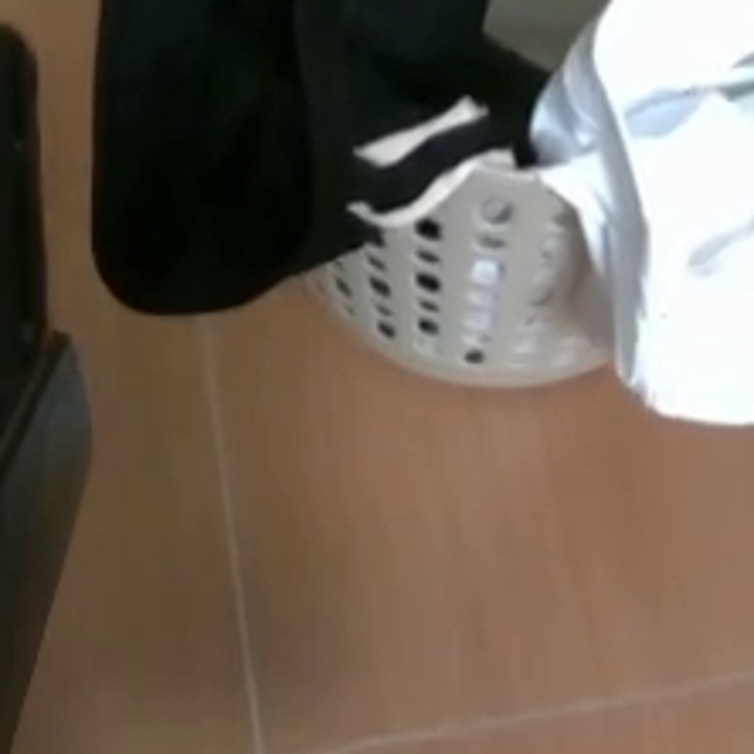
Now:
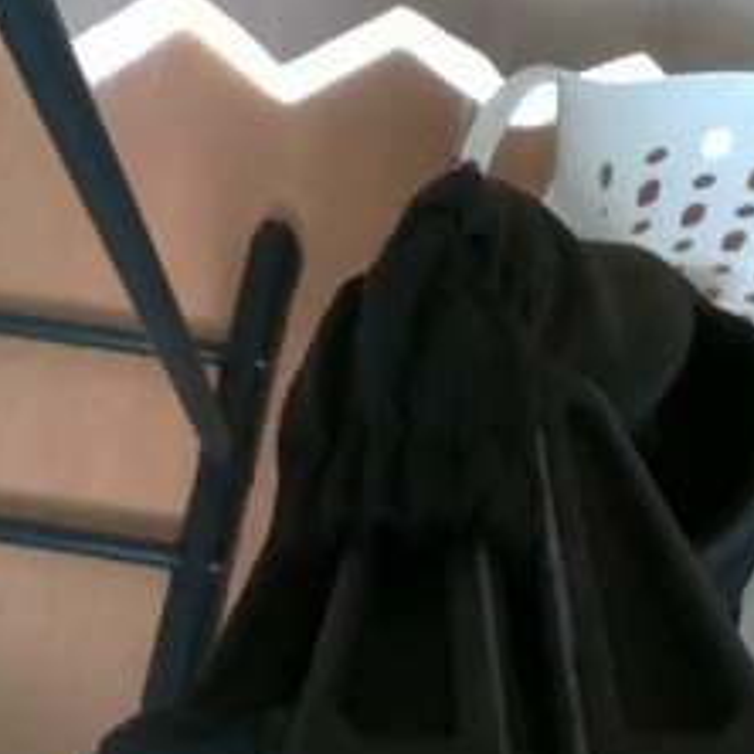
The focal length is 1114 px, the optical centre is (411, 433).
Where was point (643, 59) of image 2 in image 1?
out of view
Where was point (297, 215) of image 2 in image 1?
[15, 27]
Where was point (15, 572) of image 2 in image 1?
out of view
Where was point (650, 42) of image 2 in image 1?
out of view
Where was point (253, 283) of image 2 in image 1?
out of view
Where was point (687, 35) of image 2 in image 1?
out of view
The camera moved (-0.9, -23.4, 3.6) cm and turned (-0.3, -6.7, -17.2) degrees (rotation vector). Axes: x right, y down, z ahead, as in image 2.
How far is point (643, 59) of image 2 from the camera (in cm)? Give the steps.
Match in image 1: out of view, so can't triangulate
Depth ≈ 93.2 cm
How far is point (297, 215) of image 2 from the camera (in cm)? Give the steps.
Match in image 1: (15, 27)
Lens distortion: small
With the camera's turn undone = (15, 27) rotated by (0.3, 6.7, 17.2) degrees = (287, -46)
Shift in y = -46 - 215 = -261 px
Pixels from centre = -46 - 433 = -479 px
Depth = (focal length * move down - pixels from centre * move ahead) / shift = (1114 * (-23.4) - (-479) * 3.6) / (-261) = (-26067.6 - (-1724.4)) / (-261) = -24343.2 / (-261) = 93.3 cm
